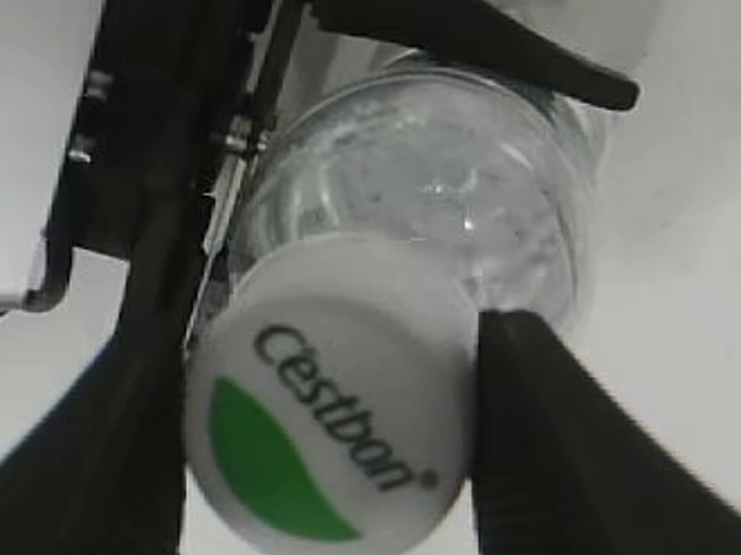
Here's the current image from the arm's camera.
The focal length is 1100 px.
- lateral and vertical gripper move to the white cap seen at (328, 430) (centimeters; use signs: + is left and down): +0.1, +0.4
